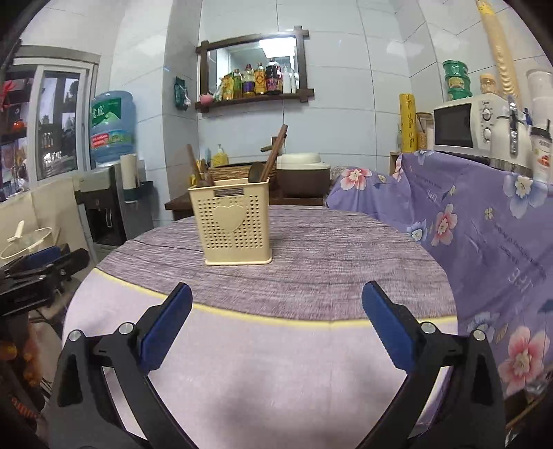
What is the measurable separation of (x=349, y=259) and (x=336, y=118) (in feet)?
3.647

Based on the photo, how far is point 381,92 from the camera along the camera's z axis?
108.1cm

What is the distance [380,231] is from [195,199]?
1.440 feet

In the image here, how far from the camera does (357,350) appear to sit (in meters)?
0.196

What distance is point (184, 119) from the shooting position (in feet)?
3.716

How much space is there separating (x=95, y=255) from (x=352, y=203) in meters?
1.443

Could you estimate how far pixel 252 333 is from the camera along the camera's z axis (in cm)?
24.1

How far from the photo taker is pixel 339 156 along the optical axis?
4.188 ft

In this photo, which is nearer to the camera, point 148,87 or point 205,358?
point 205,358

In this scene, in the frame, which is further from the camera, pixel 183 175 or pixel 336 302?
pixel 183 175

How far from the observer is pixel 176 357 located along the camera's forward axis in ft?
0.643

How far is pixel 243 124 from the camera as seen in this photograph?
4.187ft

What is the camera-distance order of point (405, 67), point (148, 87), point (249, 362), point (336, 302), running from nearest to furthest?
1. point (249, 362)
2. point (336, 302)
3. point (148, 87)
4. point (405, 67)

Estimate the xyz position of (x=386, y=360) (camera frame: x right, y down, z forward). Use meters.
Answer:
(0.120, 0.150, 0.173)

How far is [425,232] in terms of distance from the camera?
29.51 inches

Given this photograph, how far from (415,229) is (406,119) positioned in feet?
2.084

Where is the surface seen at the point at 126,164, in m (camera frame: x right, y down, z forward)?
(-0.715, -0.281, 0.798)

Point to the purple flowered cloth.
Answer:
(484, 225)
